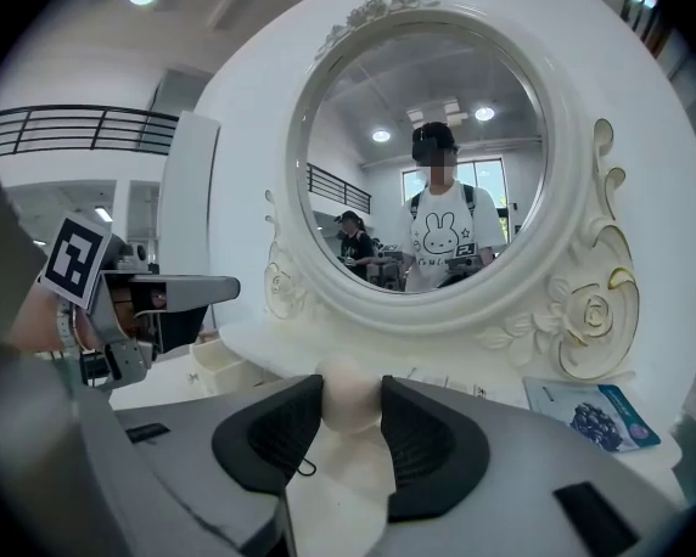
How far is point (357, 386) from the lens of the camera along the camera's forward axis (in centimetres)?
9.6

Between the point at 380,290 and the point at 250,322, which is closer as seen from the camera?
the point at 380,290

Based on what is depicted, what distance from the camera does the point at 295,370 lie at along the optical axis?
0.757 feet

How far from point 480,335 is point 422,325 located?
7.1 cm

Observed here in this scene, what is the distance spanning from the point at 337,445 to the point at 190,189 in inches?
47.78

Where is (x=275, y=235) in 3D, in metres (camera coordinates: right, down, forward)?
(-0.165, -0.099, 0.400)

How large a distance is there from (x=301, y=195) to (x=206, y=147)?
985mm

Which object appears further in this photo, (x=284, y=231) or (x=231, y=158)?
(x=231, y=158)

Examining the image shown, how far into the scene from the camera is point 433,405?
6.4 centimetres

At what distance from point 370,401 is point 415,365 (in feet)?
0.522

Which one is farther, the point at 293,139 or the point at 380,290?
the point at 293,139

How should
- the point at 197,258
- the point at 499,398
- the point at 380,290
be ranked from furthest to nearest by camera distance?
1. the point at 197,258
2. the point at 380,290
3. the point at 499,398

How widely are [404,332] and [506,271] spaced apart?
5.67 inches

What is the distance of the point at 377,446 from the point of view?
7.19 inches

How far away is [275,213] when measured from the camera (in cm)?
38.9

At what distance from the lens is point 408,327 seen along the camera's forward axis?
0.750 feet

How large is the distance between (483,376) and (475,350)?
35 mm

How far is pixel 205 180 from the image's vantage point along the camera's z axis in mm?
803

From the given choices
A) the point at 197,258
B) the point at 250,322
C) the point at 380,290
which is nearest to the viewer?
the point at 380,290

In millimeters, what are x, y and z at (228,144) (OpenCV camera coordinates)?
(-585, -659, 693)

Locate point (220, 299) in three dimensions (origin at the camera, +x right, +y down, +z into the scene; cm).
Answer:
(-12.9, 2.1, 16.4)

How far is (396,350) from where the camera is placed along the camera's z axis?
0.257 metres

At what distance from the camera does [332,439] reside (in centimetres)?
19.9
